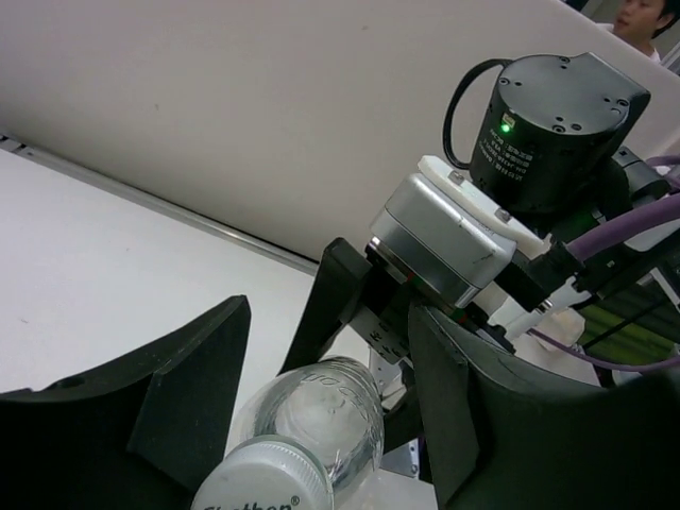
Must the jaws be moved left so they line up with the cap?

yes

